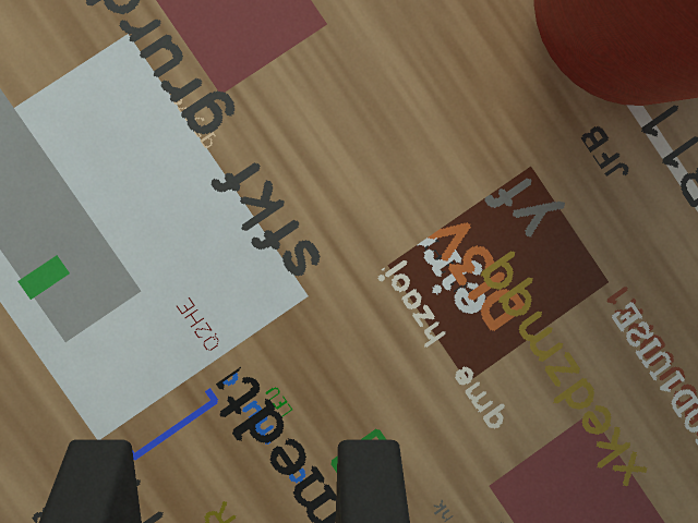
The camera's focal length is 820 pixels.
point (x=350, y=382) depth (from camera) - 7.9 in
point (x=456, y=87) → point (x=280, y=228) length - 2.2 in
point (x=48, y=315)–point (x=612, y=341) distance - 5.5 in
point (x=175, y=98) depth estimate - 7.8 in
3D distance between point (x=350, y=382) and point (x=584, y=140) - 3.3 in
point (x=48, y=315) range from camera - 7.6 in
point (x=280, y=228) depth - 7.9 in
